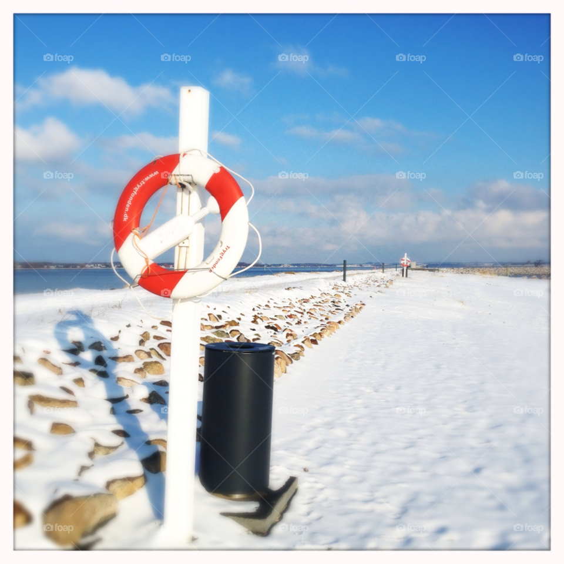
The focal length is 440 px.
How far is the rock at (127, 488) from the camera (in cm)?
229.5
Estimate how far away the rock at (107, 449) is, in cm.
255.9
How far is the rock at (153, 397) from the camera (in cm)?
341.4
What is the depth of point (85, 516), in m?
1.960
